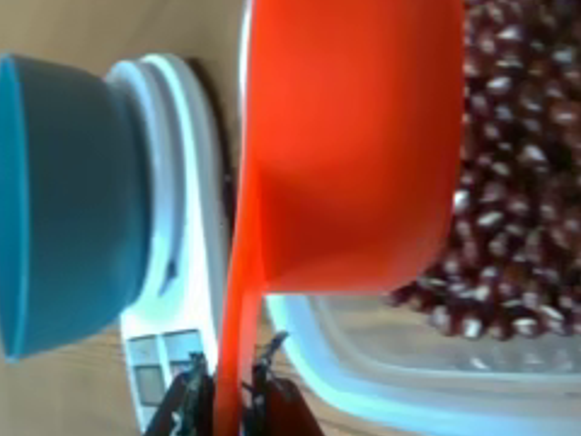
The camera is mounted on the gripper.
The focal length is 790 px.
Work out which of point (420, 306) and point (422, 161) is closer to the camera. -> point (422, 161)
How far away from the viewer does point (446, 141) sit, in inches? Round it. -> 4
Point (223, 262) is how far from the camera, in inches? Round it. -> 15
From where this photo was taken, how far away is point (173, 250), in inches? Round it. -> 16
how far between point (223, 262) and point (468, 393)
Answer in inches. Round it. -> 10
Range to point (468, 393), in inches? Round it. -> 6
